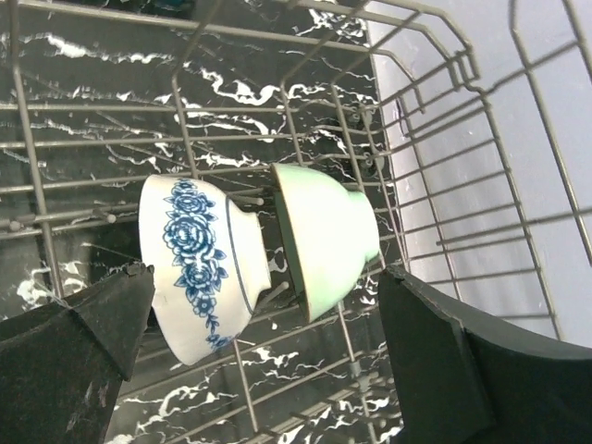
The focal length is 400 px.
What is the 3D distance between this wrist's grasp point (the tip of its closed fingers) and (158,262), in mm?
72

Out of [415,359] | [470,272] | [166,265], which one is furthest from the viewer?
[470,272]

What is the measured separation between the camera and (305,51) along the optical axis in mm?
463

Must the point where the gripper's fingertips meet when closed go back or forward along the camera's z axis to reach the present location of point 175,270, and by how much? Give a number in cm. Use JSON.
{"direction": "forward", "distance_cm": 4.8}

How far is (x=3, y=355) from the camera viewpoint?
0.221ft

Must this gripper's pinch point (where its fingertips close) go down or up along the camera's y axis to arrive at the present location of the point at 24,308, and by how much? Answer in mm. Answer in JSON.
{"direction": "down", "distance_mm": 39}

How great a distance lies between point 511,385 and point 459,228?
34.9 centimetres

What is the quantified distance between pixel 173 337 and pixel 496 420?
0.541 feet

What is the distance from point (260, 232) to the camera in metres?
0.238

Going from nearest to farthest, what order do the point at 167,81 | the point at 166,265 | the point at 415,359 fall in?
1. the point at 415,359
2. the point at 166,265
3. the point at 167,81

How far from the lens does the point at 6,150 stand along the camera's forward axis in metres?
0.273

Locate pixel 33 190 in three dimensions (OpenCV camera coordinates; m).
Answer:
(-0.185, -0.023, 0.276)

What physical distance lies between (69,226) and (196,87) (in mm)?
173

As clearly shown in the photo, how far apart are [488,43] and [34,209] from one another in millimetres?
453

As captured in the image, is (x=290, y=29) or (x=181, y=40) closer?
(x=181, y=40)

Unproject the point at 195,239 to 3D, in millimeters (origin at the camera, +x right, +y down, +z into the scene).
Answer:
(-51, 9, 203)

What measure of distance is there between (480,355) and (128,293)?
0.099 meters

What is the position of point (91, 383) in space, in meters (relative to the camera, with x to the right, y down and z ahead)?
(-0.052, 0.041, 0.099)

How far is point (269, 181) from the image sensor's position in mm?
396

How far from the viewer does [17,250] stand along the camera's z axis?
0.265 meters

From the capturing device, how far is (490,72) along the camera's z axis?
0.417 meters

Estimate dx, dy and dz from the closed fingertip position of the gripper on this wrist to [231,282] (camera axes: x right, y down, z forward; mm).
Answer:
(-22, 13, 64)

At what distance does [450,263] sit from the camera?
1.327 feet

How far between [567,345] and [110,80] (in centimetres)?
35.1

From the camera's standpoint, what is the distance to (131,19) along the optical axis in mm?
248

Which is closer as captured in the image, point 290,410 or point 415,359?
point 415,359

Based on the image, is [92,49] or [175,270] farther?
[92,49]
